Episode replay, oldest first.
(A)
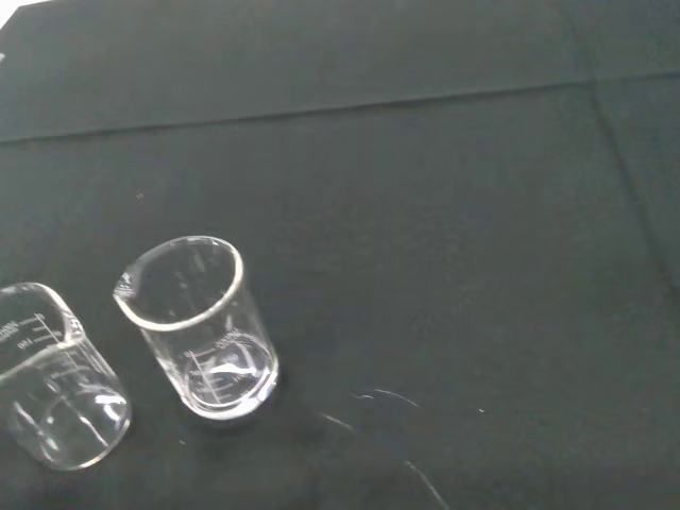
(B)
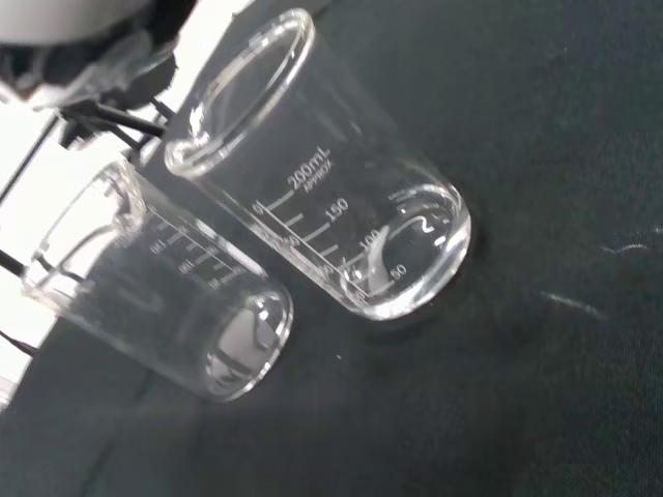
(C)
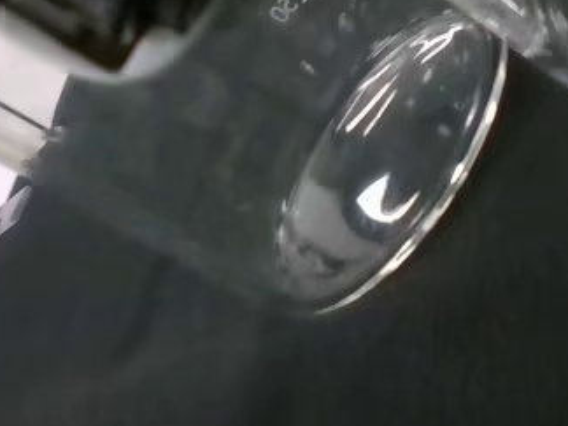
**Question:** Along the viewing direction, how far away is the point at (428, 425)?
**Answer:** 13.2 cm

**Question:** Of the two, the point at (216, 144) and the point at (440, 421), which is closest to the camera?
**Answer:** the point at (440, 421)

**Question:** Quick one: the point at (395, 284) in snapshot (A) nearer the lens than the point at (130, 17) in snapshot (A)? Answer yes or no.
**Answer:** yes

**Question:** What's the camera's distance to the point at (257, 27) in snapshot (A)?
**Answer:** 73.4 cm

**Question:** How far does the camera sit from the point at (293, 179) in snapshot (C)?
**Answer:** 19.7 cm

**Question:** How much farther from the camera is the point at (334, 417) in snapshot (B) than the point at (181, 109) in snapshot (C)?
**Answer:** 4.8 cm

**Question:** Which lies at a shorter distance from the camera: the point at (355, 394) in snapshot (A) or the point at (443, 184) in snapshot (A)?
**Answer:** the point at (355, 394) in snapshot (A)

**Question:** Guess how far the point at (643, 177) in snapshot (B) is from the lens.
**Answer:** 19.6 cm

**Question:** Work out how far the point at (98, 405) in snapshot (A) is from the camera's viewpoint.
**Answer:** 41.6 cm

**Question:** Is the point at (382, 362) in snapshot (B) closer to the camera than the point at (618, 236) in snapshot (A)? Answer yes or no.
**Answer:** yes

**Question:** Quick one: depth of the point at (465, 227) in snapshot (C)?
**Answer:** 14.7 cm

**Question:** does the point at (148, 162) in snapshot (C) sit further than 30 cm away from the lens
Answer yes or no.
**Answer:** no

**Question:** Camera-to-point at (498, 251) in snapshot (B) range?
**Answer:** 22.0 cm

